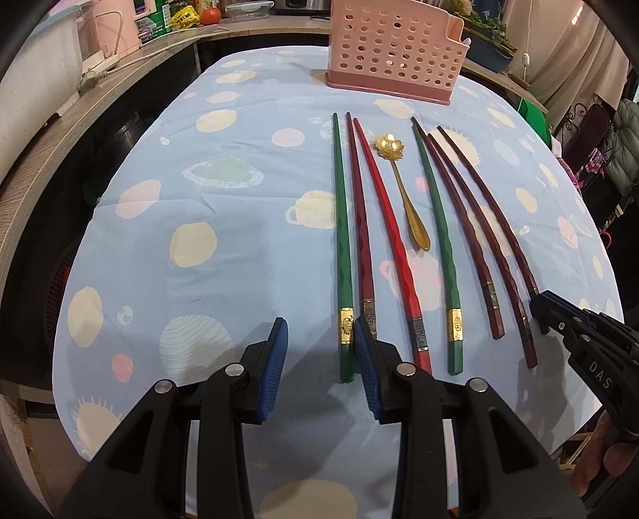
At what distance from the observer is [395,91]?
26.2 cm

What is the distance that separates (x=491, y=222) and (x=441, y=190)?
0.177 ft

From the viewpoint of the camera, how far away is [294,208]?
16.4 centimetres

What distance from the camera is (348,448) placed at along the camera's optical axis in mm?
99

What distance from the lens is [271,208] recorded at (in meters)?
0.163

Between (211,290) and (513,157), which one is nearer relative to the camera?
(211,290)

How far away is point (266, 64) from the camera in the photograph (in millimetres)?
308

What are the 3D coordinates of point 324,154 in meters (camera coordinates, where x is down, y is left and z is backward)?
(-0.087, -0.004, -0.192)

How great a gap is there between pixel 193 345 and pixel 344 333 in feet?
0.278

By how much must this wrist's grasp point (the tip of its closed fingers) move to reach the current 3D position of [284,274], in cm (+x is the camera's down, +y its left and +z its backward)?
(-2.6, 2.0, -1.1)

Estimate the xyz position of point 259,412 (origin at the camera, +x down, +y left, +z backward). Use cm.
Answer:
(4.6, 1.8, -6.2)

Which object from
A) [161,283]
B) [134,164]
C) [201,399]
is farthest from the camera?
[134,164]

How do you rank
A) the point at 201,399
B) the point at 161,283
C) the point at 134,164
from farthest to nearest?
the point at 134,164 → the point at 161,283 → the point at 201,399

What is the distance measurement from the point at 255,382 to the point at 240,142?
19.8 cm

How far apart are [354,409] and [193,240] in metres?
0.141

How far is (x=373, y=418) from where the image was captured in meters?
0.107

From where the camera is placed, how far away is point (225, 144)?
0.194 meters

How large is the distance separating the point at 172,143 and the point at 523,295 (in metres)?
0.348

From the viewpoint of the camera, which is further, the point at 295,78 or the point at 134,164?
the point at 295,78

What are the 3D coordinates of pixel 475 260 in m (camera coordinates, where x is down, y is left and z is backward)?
(0.001, -0.113, -0.153)

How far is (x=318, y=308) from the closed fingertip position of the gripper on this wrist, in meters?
0.008

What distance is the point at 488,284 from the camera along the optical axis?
141mm

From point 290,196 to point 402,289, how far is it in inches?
3.87

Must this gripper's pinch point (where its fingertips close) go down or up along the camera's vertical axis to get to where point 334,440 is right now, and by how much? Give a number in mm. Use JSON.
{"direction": "down", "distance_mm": 58}

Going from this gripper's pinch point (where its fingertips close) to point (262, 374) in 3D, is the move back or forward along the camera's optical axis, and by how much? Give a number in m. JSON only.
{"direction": "back", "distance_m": 0.054}

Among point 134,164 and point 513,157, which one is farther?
point 513,157

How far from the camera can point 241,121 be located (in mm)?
213
